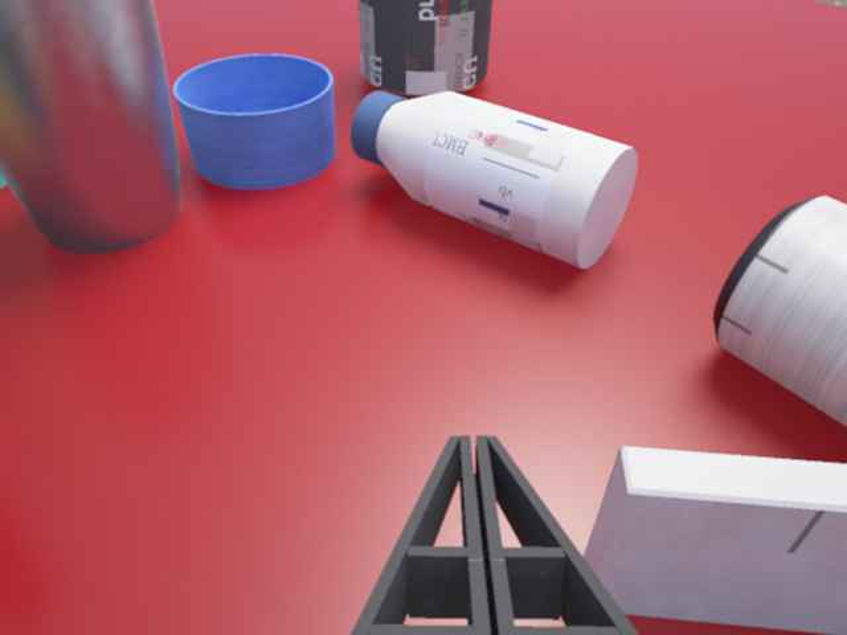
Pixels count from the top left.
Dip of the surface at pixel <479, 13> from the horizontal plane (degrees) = 90 degrees
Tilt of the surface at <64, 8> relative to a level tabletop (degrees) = 89 degrees
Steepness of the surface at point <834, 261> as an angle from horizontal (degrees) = 34 degrees
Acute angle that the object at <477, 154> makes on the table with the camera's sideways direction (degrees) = 37 degrees
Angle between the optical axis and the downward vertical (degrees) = 49 degrees
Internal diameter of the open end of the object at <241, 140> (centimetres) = 7 cm
